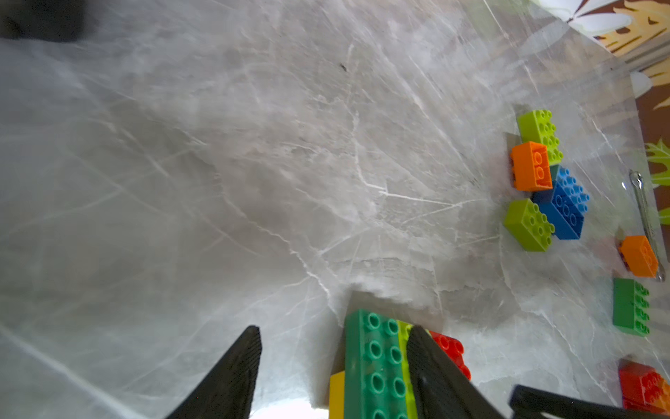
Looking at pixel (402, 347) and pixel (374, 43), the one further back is pixel (374, 43).
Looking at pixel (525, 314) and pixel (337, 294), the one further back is pixel (525, 314).
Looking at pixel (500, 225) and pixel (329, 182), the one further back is pixel (500, 225).
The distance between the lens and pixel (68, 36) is 123 millimetres.
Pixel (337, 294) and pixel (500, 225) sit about 202 millimetres from each other.
